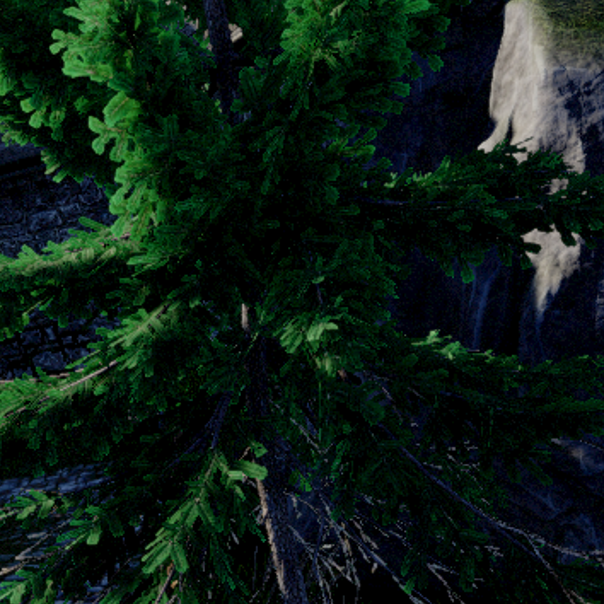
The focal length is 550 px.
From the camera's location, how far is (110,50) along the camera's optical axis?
2152 millimetres

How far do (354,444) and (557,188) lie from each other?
187 inches

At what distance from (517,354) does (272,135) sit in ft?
15.7

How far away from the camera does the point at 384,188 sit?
4.22 meters

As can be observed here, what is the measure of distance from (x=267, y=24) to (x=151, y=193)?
186cm

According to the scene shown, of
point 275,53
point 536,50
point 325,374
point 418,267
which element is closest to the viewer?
point 325,374

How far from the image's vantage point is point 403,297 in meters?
8.29

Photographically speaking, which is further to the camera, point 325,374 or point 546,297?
point 546,297

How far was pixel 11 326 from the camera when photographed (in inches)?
138

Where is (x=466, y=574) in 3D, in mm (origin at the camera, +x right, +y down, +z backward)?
(749, 1264, -2523)

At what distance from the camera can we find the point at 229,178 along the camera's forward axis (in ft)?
9.53

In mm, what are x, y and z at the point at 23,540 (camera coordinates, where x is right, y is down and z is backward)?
(-4919, 4200, -8491)

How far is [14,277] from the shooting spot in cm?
269

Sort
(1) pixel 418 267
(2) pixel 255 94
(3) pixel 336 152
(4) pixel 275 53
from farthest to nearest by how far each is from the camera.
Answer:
(1) pixel 418 267, (3) pixel 336 152, (4) pixel 275 53, (2) pixel 255 94

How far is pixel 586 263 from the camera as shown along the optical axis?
21.1 feet

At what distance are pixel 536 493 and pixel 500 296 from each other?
92.3 inches

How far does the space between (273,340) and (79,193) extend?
45.4 ft

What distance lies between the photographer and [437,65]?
13.8 ft

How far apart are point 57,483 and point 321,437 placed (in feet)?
35.1

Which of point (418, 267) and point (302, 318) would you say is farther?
point (418, 267)

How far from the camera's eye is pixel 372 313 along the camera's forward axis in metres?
2.40

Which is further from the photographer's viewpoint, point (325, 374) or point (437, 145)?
point (437, 145)

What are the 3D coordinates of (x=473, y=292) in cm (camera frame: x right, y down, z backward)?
(191, -4, -686)
